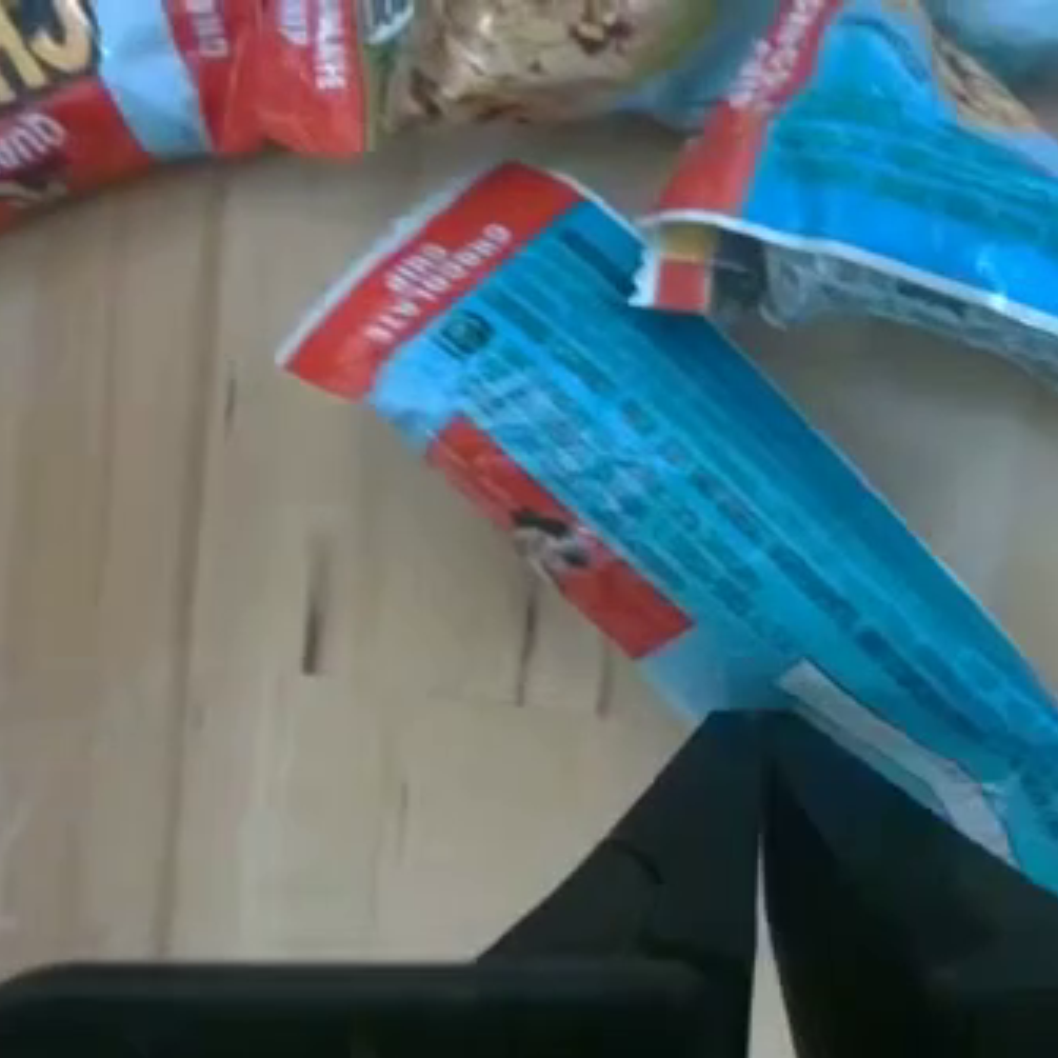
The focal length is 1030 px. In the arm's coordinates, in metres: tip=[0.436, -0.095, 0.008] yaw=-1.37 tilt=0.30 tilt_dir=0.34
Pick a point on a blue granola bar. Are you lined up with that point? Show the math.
Blue granola bar: pixel (718, 570)
Where the gripper would land: (750, 721)
Gap right in the image: about -0.004 m
Gap up in the image: about 0.020 m
Image right, in the arm's axes = (cos(yaw), sin(yaw)) = (cos(-1.37), sin(-1.37)) = (0.199, -0.980)
Image up, in the arm's axes = (-sin(yaw), cos(yaw)) = (0.980, 0.199)
Move = gap right * image right + gap up * image up = -0.004 * (0.199, -0.980) + 0.020 * (0.980, 0.199) = (0.019, 0.008) m
New position = tip + move = (0.436, -0.095) + (0.019, 0.008) = (0.455, -0.087) m
Distance to move = sqrt(0.019^2 + 0.008^2) = 0.021 m
Lined up (within 0.02 m)? 0.021 >= 0.02, so no
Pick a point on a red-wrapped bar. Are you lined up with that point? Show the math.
Red-wrapped bar: pixel (52, 99)
Where the gripper would land: (750, 721)
Gap right in the image: about -0.074 m
Gap up in the image: about 0.068 m
Image right, in the arm's axes = (cos(yaw), sin(yaw)) = (cos(-1.37), sin(-1.37)) = (0.199, -0.980)
Image up, in the arm's axes = (-sin(yaw), cos(yaw)) = (0.980, 0.199)
Move = gap right * image right + gap up * image up = -0.074 * (0.199, -0.980) + 0.068 * (0.980, 0.199) = (0.052, 0.086) m
New position = tip + move = (0.436, -0.095) + (0.052, 0.086) = (0.488, -0.009) m
Distance to move = sqrt(0.052^2 + 0.086^2) = 0.100 m
Lined up (within 0.02 m)? 0.100 >= 0.02, so no
